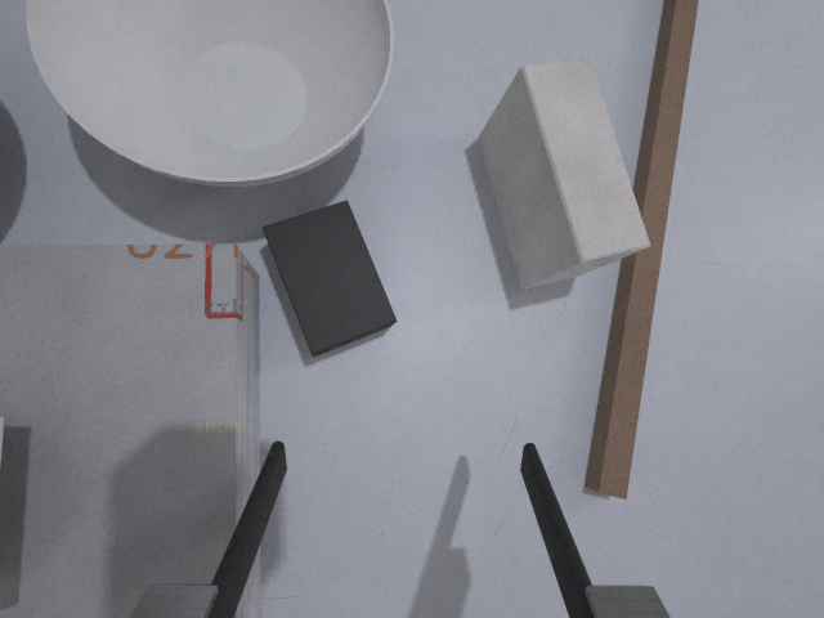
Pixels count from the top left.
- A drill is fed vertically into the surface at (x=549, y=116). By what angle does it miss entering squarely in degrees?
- 0 deg
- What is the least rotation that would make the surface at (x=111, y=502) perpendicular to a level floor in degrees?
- 90 deg
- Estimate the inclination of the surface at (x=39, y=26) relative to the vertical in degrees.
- 10 deg
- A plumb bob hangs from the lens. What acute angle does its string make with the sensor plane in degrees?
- 76 deg
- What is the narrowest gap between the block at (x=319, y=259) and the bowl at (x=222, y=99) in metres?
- 0.014m
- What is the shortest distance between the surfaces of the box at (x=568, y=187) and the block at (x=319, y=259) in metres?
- 0.060m
